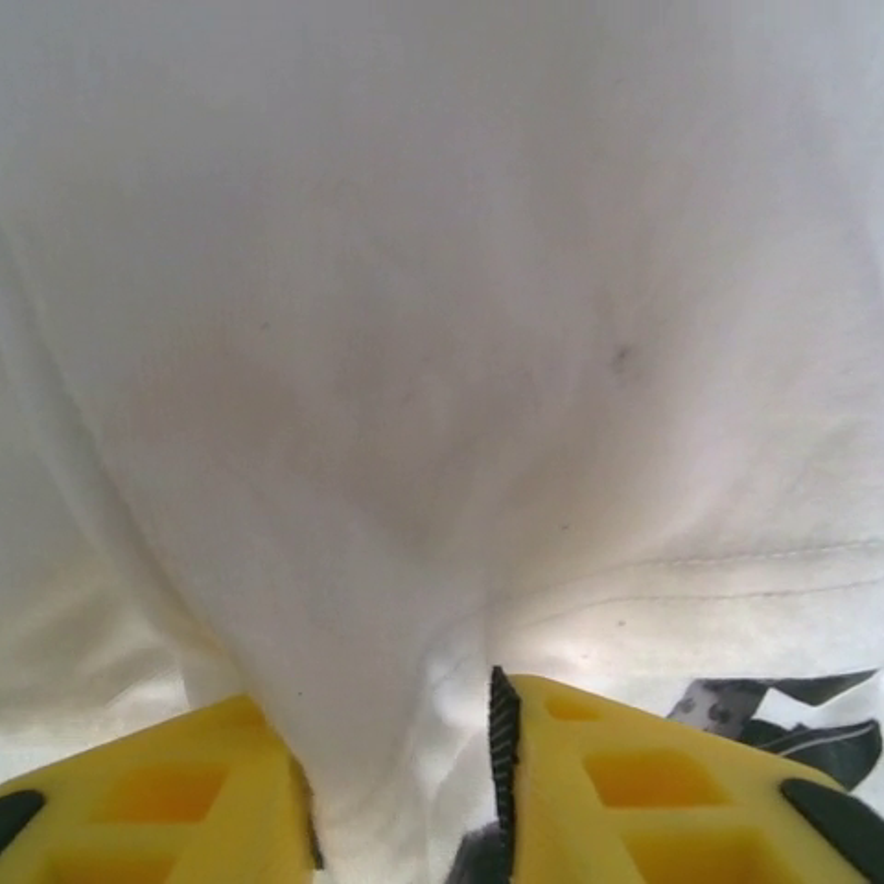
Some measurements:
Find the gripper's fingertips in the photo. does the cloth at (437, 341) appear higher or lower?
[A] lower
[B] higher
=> B
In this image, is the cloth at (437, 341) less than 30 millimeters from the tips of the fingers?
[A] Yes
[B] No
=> B
